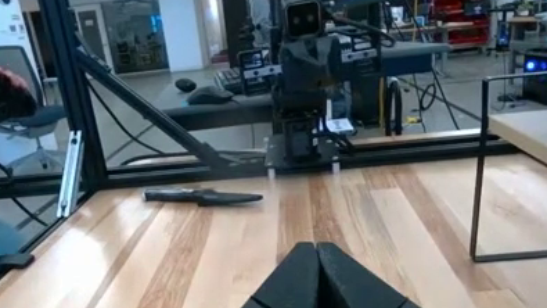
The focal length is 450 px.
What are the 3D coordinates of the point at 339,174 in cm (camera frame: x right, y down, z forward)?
(10.8, 3.4, 73.6)

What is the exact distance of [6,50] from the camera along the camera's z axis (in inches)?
128.79

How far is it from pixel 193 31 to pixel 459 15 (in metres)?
2.422

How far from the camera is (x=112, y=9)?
160.54 inches

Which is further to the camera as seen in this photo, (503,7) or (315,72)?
(503,7)

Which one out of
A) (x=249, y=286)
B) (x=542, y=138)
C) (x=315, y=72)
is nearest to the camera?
(x=542, y=138)

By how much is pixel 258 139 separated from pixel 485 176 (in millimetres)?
525

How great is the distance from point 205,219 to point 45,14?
1.265ft

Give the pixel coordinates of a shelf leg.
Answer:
[478, 169]

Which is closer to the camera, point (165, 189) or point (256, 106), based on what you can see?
point (165, 189)

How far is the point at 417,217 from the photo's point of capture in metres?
0.554

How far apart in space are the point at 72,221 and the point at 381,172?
1.563ft

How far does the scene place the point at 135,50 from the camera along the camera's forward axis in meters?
4.162

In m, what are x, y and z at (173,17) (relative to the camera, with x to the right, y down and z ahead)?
(-0.889, -1.209, 4.131)

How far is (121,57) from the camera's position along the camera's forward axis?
13.632ft

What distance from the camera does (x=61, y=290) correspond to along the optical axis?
468mm

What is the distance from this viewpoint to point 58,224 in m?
0.648

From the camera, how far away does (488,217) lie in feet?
1.756
